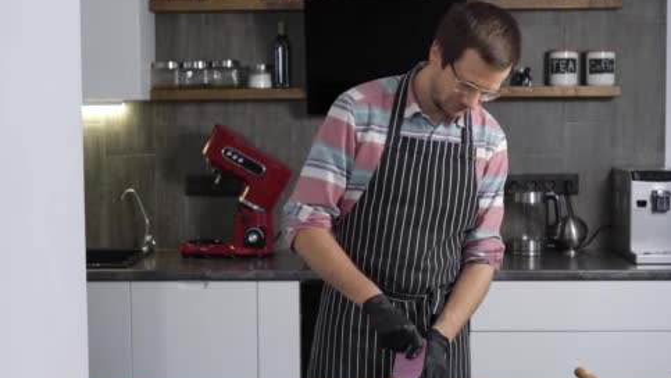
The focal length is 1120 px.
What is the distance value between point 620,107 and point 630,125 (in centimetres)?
8

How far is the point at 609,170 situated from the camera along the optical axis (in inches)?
174

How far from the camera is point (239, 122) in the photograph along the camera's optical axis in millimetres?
4469

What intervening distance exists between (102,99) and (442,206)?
198cm

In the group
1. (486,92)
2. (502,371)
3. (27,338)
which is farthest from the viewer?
(502,371)

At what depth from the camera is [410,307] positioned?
2569 mm

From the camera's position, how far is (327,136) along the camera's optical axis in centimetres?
248

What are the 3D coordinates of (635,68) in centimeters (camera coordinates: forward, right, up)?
(436, 117, 47)

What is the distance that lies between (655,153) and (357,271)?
2.36 meters

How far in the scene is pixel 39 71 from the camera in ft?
6.48

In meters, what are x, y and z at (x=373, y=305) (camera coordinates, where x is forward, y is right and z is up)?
(2.29, 0.08, -0.24)

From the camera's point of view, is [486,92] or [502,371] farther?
[502,371]

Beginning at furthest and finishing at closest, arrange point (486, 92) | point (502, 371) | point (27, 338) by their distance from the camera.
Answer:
point (502, 371), point (486, 92), point (27, 338)

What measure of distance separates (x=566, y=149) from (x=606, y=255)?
0.46 metres

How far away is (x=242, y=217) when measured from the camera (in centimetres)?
421

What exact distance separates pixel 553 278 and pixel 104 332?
62.3 inches

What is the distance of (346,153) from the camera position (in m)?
2.49

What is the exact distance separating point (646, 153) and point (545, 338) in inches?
38.3

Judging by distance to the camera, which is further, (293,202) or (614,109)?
(614,109)

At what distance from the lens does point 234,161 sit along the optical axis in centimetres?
418

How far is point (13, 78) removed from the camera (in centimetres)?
184

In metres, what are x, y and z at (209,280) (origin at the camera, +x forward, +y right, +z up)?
(3.91, -0.44, -0.32)
